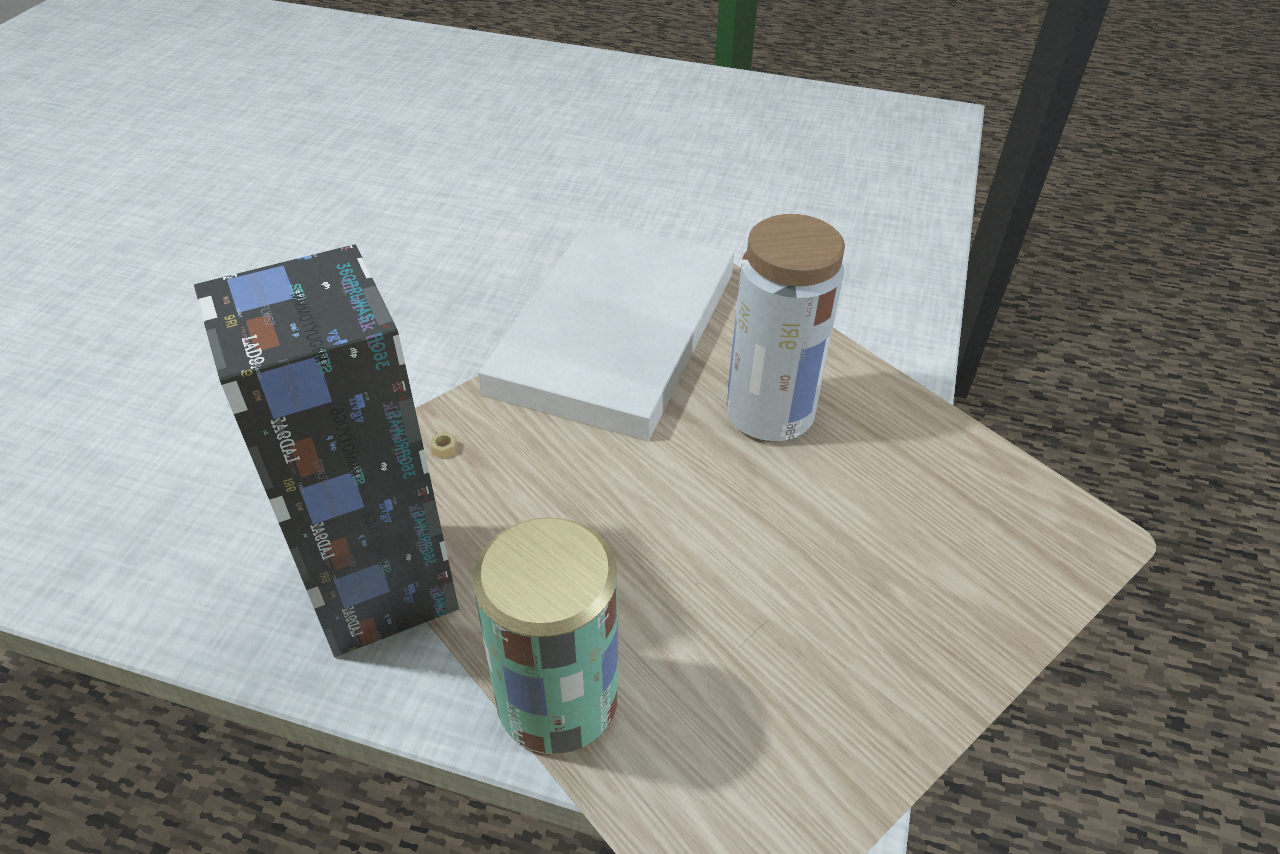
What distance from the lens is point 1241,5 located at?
139.14 inches

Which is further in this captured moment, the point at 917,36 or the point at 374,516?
the point at 917,36

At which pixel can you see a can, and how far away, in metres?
[550,632], 0.413 metres

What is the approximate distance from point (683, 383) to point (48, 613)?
1.406ft

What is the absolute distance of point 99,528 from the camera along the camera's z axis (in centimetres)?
59.9

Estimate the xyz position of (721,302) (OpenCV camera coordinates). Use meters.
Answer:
(0.066, -0.101, 0.766)

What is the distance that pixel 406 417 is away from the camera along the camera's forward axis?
1.448ft

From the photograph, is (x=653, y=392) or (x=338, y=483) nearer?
(x=338, y=483)

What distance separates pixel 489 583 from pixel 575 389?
0.253m

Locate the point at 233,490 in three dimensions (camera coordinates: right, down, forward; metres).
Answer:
(-0.267, 0.042, 0.622)

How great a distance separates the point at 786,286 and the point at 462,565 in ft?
0.850

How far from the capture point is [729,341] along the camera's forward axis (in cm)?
73.3

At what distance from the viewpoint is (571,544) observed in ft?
1.452

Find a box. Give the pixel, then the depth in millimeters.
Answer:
[610, 329], 705 millimeters

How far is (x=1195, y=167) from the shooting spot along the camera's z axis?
8.905ft

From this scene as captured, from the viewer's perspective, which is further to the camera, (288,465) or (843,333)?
(843,333)

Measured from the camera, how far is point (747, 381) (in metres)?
0.624

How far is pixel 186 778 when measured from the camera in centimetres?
143.0

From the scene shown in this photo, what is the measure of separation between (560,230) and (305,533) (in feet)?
1.463
